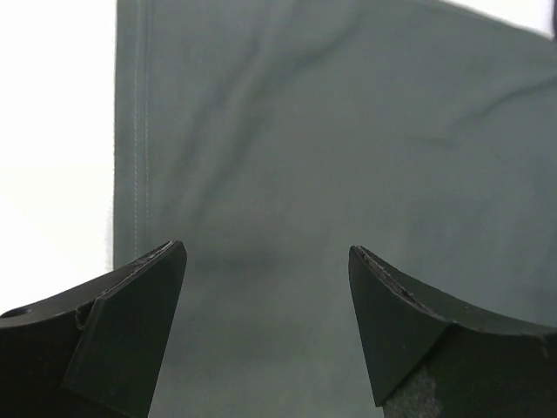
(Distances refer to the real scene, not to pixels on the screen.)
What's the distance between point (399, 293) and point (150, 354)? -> 0.083 m
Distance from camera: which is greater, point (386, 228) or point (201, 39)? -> point (386, 228)
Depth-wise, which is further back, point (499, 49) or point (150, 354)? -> point (499, 49)
